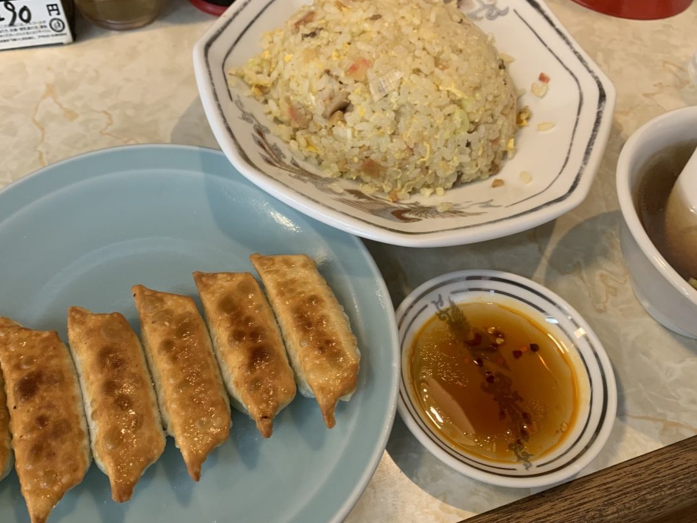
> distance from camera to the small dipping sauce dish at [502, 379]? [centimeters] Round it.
approx. 33 centimeters
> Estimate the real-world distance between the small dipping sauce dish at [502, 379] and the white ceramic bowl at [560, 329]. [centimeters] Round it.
approx. 4 centimeters
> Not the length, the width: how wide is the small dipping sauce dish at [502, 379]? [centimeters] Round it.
approx. 11 centimeters
